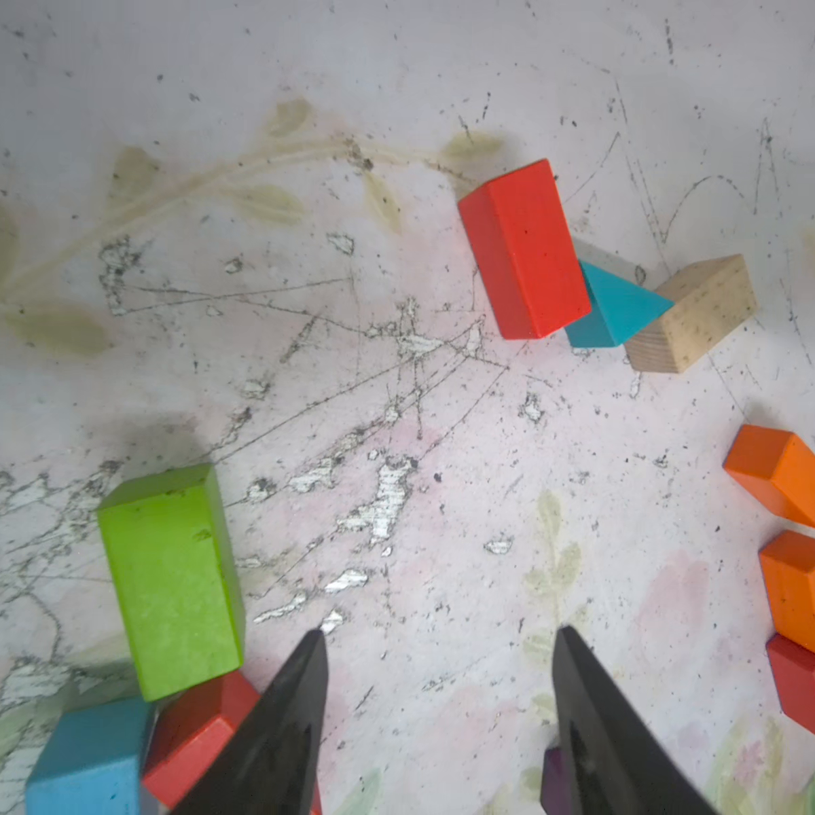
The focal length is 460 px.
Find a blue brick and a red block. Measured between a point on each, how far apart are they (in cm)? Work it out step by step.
Blue brick: at (85, 773), depth ≈ 13.9 cm
Red block: at (511, 213), depth ≈ 17.4 cm
Difference in the image plane ≈ 21.9 cm
Depth difference = 17.4 − 13.9 = 3.5 cm
Total distance = √(difference in the image plane² + depth difference²) = √(21.9² + 3.5²) = 22.2 cm
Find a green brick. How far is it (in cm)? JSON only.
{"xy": [162, 521], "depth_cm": 14.0}
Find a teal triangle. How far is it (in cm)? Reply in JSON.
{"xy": [629, 307], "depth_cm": 19.9}
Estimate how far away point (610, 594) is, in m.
0.250
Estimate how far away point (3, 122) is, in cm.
14.0
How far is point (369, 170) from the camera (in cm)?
18.2
